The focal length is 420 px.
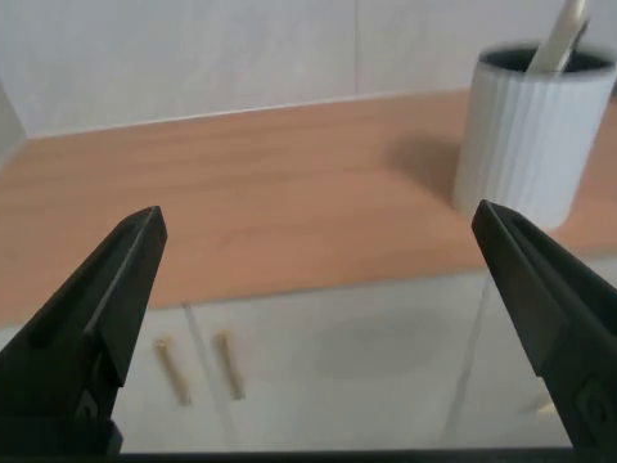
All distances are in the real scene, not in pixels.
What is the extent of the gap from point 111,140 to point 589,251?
89.9 cm

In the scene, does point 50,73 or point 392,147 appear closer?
point 392,147

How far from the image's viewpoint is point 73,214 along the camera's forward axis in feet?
2.178

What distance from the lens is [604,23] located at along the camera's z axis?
96.4cm

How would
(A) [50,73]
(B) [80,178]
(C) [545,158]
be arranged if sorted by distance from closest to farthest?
1. (C) [545,158]
2. (B) [80,178]
3. (A) [50,73]

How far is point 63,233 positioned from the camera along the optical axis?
0.619 m

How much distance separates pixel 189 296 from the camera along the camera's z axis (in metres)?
0.494

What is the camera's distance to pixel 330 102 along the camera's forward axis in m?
1.004

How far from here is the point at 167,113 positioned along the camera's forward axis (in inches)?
38.48

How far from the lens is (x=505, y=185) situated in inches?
20.46

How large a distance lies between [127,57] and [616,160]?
0.938m

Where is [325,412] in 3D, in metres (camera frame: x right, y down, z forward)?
(0.029, 0.315, 0.730)

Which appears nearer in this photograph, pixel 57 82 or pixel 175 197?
pixel 175 197

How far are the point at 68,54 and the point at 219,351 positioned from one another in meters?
0.729

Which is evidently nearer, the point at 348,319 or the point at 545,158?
the point at 545,158

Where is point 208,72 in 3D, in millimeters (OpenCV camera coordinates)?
(-224, -354, 932)

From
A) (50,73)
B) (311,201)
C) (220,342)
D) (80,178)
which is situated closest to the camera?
(220,342)

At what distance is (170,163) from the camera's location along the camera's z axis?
0.792 meters

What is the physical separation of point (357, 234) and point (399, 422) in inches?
16.76

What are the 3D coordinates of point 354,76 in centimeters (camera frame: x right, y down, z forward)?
(10.2, -35.5, 97.4)

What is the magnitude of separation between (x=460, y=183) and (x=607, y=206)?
19.7 cm

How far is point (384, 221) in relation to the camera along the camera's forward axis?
583mm

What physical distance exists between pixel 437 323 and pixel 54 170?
0.757 meters
